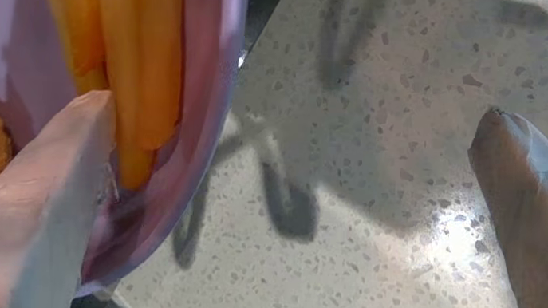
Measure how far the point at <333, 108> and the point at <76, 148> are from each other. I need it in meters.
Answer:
0.099m
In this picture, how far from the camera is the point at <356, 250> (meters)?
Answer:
0.195m
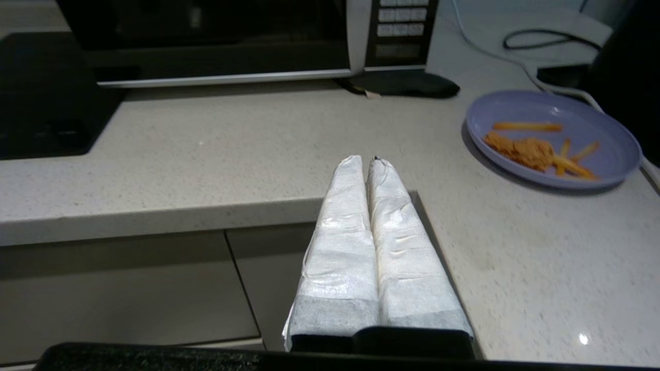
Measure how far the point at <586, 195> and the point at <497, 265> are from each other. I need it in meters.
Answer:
0.146m
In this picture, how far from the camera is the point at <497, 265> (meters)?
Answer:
0.291m
